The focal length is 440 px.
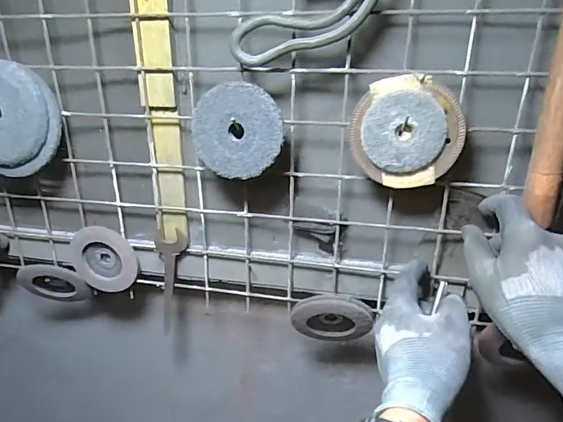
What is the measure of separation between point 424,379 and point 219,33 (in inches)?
15.26

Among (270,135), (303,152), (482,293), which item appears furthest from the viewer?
(303,152)

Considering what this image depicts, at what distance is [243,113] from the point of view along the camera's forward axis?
440mm

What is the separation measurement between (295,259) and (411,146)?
195 mm

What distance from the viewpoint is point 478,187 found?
45.3 cm

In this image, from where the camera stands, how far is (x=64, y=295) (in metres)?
0.614

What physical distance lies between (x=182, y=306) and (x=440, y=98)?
0.449 meters

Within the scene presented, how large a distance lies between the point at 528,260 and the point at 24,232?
60.4 centimetres

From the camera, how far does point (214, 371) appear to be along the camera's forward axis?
686 mm

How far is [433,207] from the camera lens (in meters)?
0.475

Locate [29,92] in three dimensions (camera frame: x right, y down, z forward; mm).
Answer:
(-275, -129, 466)

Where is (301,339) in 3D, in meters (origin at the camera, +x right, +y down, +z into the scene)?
(0.028, 0.187, 0.635)

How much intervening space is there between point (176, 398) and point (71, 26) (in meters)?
0.600

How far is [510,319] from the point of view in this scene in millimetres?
369

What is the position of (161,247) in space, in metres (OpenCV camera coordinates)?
(-0.152, 0.046, 0.550)

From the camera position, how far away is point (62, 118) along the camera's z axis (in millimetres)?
509

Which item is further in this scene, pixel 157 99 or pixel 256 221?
pixel 256 221

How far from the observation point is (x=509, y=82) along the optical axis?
417mm

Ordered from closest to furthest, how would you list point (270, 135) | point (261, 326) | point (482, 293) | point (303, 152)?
point (482, 293), point (270, 135), point (303, 152), point (261, 326)

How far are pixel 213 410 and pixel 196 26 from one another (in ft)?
1.969

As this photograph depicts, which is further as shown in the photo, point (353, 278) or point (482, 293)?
point (353, 278)

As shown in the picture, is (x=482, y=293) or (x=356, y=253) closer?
(x=482, y=293)

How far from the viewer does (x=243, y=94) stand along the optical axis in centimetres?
43.5
